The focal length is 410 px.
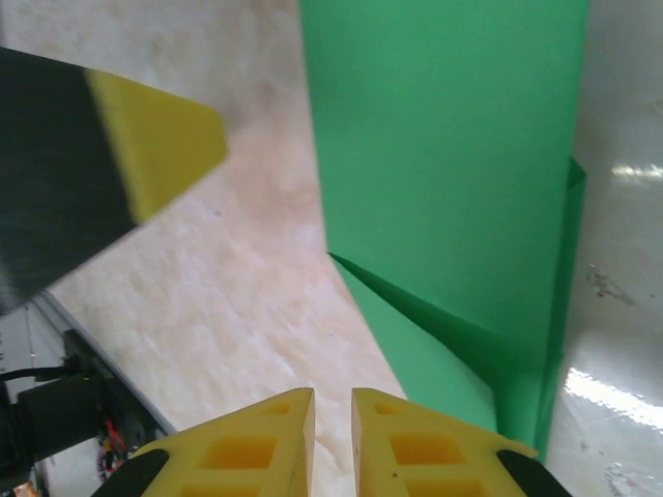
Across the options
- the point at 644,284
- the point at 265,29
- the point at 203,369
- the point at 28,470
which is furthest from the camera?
the point at 28,470

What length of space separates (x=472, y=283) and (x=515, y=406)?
0.04 meters

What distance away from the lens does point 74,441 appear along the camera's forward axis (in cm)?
35.3

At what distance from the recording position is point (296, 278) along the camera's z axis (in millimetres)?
183

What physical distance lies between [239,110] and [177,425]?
22.7 cm

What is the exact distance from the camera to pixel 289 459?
6.1cm

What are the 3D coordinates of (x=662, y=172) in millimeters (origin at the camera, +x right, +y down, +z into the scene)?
(77, -19, 93)

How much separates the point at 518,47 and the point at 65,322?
1.636ft

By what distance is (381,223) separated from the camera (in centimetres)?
14.7

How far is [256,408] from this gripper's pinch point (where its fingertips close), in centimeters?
2.2

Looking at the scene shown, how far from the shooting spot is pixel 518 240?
0.12 metres

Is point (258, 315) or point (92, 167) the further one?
point (258, 315)

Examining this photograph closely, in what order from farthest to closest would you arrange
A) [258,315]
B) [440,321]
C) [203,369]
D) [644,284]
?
[203,369], [258,315], [440,321], [644,284]

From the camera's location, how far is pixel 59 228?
0.08 meters

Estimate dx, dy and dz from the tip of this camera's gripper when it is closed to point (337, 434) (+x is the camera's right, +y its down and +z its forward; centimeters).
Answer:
(0.2, 4.6, 8.8)

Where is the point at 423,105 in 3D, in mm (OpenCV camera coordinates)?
(29, -47, 129)

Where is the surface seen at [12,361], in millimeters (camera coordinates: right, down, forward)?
(-457, 156, 577)

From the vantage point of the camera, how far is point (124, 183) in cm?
8.5

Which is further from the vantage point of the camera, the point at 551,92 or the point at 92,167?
the point at 551,92

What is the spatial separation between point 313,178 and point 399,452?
0.12 m

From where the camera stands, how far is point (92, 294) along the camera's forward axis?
1.223 feet

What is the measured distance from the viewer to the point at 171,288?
266mm

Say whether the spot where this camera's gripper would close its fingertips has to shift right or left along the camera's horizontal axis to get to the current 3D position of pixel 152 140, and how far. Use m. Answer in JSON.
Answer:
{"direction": "left", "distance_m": 0.039}

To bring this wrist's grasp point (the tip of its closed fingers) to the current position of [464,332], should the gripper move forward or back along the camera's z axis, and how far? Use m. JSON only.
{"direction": "forward", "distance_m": 0.038}

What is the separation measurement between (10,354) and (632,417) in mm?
720

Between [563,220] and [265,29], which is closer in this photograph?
[563,220]

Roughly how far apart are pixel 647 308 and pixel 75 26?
1.286ft
